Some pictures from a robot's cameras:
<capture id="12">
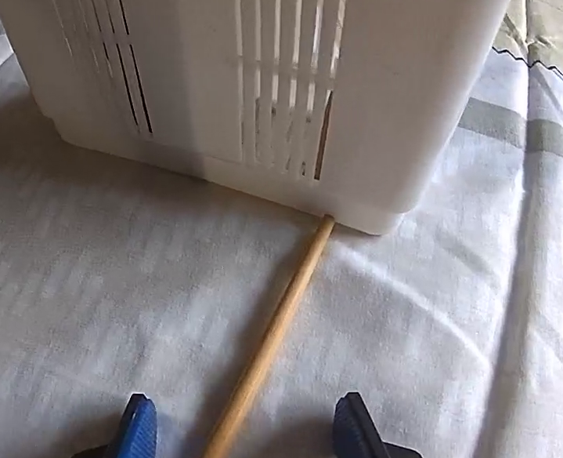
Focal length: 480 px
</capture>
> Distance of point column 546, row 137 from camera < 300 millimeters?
yep
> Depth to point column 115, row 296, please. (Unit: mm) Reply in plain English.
Somewhere near 138 millimeters.
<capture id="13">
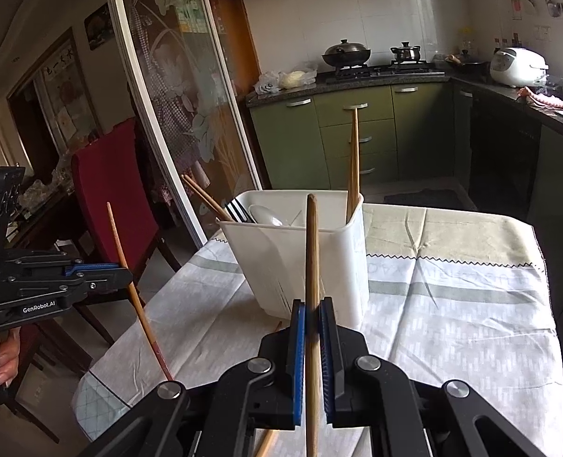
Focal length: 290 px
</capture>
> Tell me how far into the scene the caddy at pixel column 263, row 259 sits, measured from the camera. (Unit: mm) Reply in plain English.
It's about 292 millimeters away.
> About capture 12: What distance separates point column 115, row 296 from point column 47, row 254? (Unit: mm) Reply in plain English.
Just about 30 millimeters.
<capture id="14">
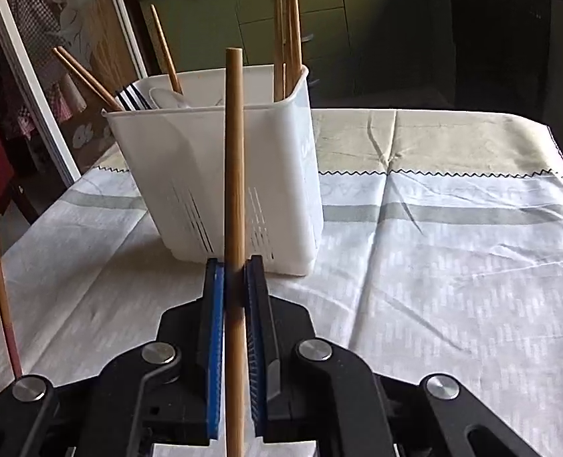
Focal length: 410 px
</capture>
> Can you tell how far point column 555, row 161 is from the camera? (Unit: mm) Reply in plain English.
It's about 377 millimeters away.
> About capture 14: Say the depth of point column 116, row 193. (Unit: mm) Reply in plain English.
Estimated at 469 millimeters.
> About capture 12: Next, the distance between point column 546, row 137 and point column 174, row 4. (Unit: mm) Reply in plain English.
Estimated: 166 millimeters.
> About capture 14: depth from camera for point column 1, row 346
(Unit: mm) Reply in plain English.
Somewhere near 311 millimeters.
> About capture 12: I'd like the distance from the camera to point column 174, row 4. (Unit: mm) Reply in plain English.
Around 101 millimeters.
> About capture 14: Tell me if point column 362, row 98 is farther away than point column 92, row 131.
yep
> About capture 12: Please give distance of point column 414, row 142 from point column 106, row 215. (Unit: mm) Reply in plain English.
approx 100 millimeters
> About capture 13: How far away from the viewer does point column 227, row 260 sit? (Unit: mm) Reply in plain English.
Its depth is about 503 millimeters.
